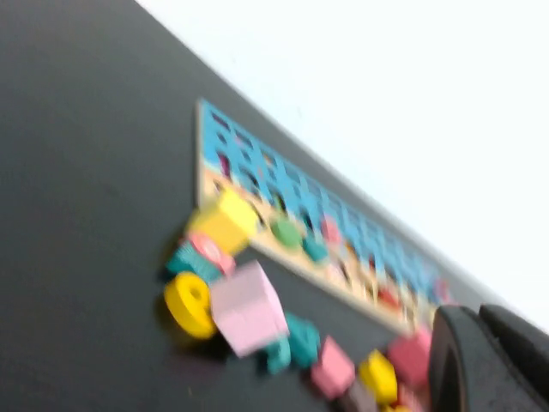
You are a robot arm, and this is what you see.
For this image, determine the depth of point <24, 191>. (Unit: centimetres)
27.2 centimetres
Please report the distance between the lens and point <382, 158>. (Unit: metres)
0.792 metres
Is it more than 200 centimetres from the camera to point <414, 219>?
Nope
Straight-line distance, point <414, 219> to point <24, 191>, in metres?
0.696 metres
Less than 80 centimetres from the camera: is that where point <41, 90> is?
Yep
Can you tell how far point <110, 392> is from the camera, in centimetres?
23.1 centimetres
